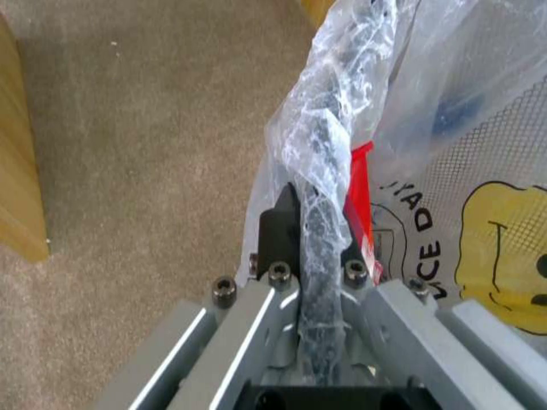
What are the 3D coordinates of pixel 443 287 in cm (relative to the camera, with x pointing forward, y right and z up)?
(25.2, 15.7, -5.6)

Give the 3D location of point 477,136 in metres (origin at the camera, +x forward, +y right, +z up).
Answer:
(0.209, 0.156, 0.040)

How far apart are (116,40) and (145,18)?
0.282 ft

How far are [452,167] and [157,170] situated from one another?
0.48 metres

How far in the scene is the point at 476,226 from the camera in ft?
0.76

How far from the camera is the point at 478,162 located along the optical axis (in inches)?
8.49

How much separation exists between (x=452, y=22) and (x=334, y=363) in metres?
0.17

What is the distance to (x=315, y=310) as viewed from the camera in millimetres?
102

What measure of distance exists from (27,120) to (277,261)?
2.050ft

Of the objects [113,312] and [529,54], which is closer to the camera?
[529,54]

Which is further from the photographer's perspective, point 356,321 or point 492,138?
point 492,138

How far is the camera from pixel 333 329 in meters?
0.10

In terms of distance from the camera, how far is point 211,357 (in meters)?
0.07

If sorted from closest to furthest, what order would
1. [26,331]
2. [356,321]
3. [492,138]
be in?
[356,321] → [492,138] → [26,331]

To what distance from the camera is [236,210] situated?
0.53 meters

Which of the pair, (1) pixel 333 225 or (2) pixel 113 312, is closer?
(1) pixel 333 225

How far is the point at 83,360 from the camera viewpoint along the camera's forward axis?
403 mm

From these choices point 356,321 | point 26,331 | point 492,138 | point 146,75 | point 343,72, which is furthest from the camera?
point 146,75

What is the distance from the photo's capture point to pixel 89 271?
447mm

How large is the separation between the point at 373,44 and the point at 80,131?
58.5 centimetres

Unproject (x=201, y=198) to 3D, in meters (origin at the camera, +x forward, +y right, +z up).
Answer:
(0.527, -0.133, 0.011)

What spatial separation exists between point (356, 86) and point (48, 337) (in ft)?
1.64

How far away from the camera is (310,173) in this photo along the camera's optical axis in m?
0.11
